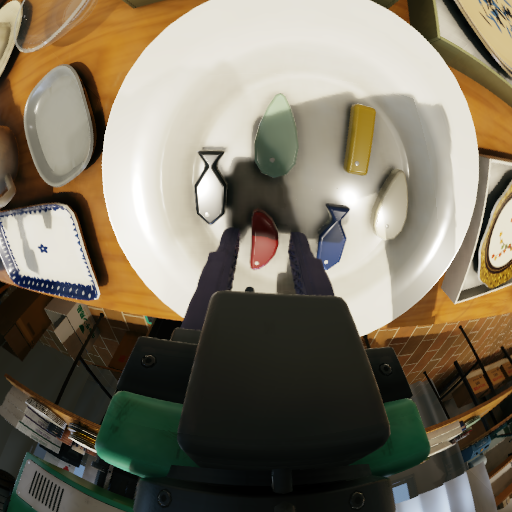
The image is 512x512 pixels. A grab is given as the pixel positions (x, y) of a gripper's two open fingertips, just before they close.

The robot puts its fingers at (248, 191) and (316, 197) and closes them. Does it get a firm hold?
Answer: No

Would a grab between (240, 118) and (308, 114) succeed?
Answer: Yes

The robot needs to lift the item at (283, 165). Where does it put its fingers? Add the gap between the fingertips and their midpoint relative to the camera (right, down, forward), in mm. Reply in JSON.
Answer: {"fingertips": [[237, 136], [313, 137]], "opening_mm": 49, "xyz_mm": [13, -77, 136]}

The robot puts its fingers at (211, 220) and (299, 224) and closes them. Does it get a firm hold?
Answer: No

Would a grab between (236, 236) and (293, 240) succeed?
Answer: Yes

